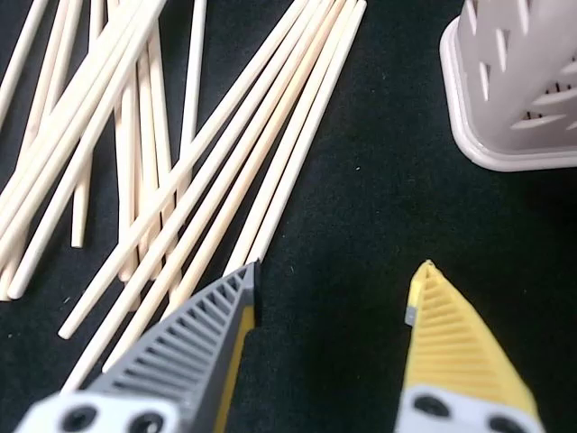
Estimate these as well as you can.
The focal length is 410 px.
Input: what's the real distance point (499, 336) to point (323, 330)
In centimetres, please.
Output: About 6.1 centimetres.
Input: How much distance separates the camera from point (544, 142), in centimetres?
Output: 14.6 centimetres from the camera.
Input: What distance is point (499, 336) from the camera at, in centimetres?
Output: Approximately 14.3 centimetres.
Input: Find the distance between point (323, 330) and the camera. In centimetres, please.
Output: I'd say 15.0 centimetres.
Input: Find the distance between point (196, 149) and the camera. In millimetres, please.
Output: That's 169 millimetres.
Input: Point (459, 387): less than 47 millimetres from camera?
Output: nope
